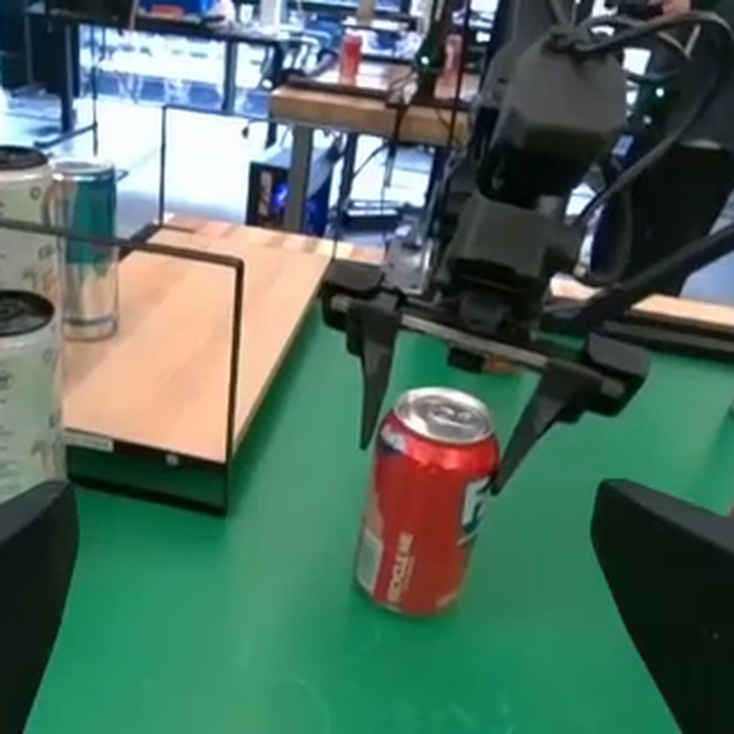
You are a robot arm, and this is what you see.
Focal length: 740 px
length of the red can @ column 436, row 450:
5.0 inches.
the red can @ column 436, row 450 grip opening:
2.4 inches.
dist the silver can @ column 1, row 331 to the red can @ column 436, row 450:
8.9 inches.
